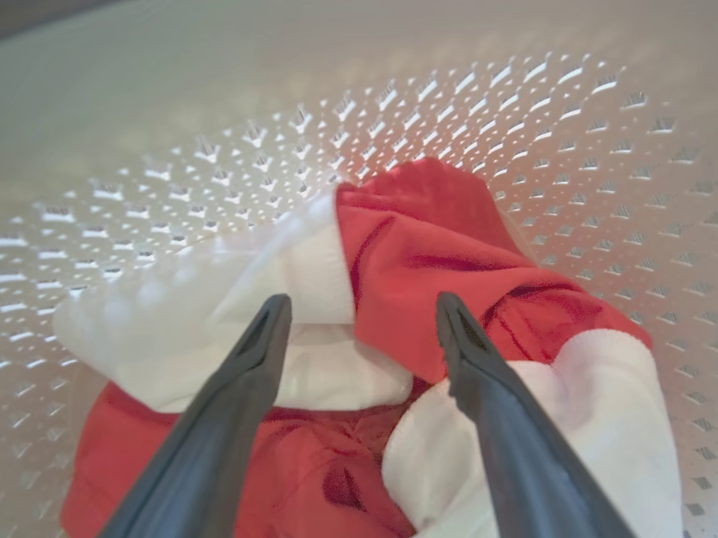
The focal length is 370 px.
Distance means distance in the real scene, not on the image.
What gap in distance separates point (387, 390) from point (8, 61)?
253 mm

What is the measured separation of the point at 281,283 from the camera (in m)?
0.123

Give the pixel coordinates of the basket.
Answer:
[572,149]

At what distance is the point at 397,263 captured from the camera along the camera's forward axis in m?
0.126

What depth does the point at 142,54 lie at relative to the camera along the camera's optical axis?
196mm

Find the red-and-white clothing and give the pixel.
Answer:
(437,246)

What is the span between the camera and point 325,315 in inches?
4.90

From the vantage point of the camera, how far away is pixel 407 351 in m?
0.122

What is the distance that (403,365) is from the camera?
0.124 meters

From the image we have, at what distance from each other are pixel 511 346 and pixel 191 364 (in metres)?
0.111

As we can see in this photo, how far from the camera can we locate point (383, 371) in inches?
5.31

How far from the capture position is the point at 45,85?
0.189 m

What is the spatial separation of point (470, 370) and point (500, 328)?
61 mm

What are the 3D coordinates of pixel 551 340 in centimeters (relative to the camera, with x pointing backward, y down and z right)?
(-13.2, 2.6, 7.0)

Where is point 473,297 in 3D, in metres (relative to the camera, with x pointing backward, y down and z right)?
(-0.125, 0.010, 0.039)

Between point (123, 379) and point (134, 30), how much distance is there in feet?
0.620
